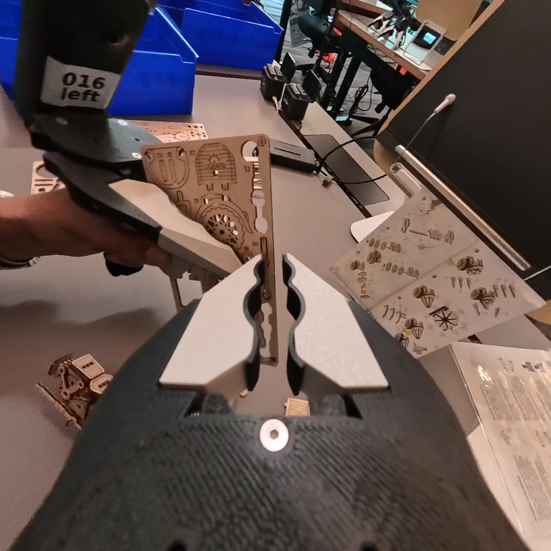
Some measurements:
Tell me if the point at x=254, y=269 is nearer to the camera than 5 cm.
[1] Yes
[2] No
2
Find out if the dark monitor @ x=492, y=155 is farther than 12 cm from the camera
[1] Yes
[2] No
1
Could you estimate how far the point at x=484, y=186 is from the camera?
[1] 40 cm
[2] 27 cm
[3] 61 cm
2
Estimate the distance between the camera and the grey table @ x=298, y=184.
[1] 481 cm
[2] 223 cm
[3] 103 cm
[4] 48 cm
4
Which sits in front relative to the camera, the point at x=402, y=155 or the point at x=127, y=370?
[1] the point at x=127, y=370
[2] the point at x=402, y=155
1
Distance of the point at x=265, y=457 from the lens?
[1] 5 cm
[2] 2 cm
1
